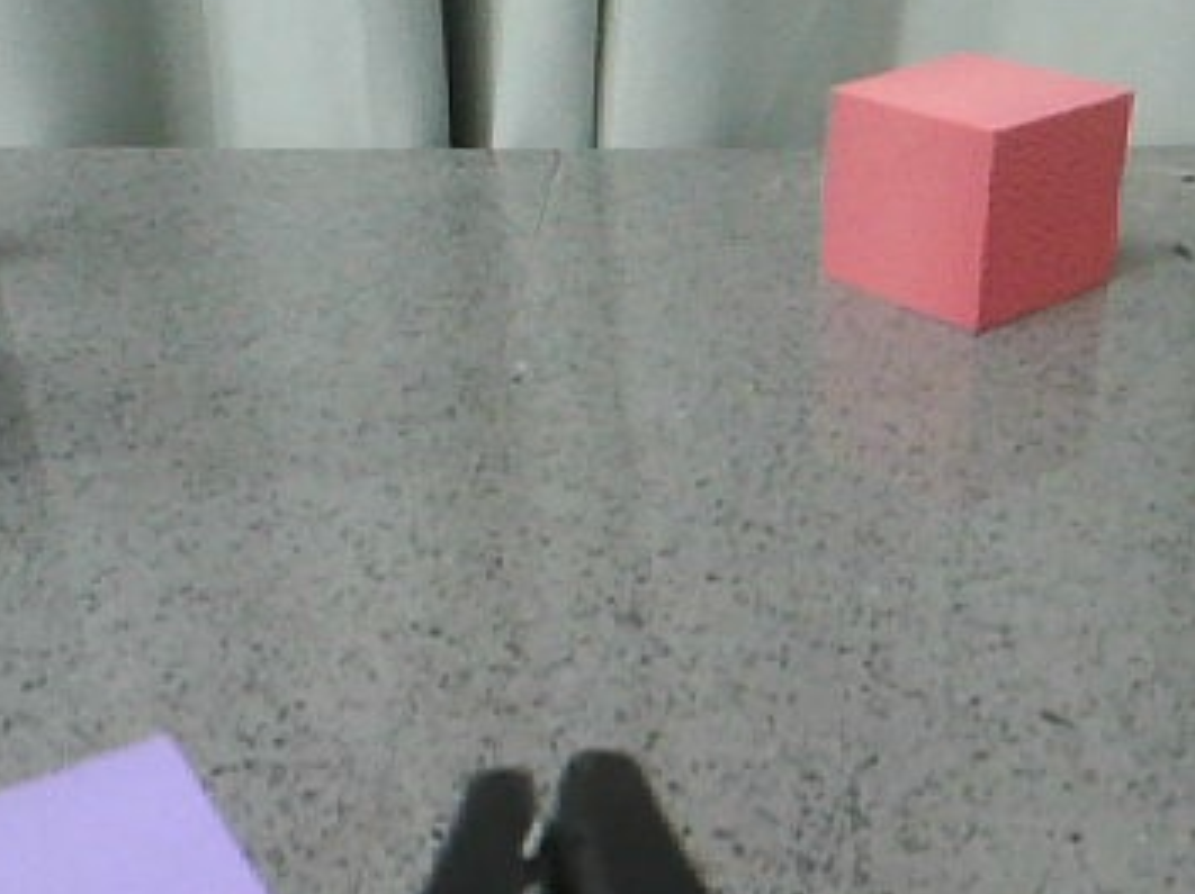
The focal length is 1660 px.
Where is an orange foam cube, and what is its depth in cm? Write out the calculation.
Location: (970, 166)
Edge pixels: (825, 176), (1118, 207)
Size in pixels = √((1118 - 825)² + (207 - 176)²) = 295 px
Real size ≈ 8.4 cm
Distance from the camera = focal length · real size / size in pixels = 1660 · 8.4 / 295 = 47.3 cm
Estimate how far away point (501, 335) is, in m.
0.480
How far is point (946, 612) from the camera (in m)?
0.344
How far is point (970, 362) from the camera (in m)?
0.453
